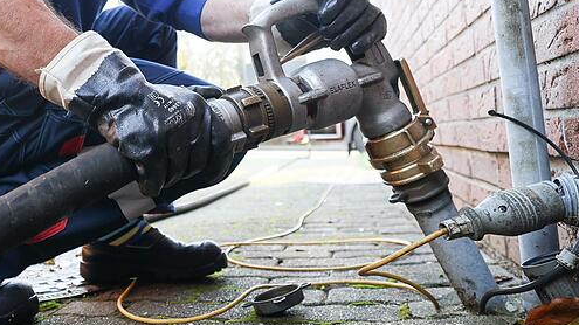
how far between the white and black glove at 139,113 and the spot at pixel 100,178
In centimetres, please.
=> Around 8.7 cm, point to point.
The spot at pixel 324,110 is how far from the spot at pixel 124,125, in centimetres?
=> That's roughly 34.7 cm.
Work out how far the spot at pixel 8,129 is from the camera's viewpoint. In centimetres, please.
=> Approximately 114.1 cm.
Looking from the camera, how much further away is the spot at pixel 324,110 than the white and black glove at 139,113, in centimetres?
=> Depth difference is 23.2 cm.
